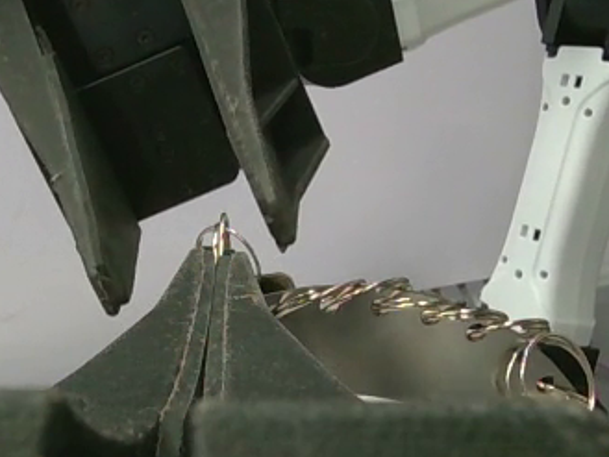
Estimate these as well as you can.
farther object (the spot at x=82, y=154 | the spot at x=413, y=276) = The spot at x=413, y=276.
farther object (the spot at x=552, y=41 | the spot at x=154, y=261) = The spot at x=154, y=261.
farther object (the spot at x=197, y=178 | the spot at x=24, y=209) = The spot at x=24, y=209.
the spot at x=58, y=298 camera depth = 851 mm.
Euclidean the spot at x=552, y=41–the spot at x=197, y=178 = 324 mm.
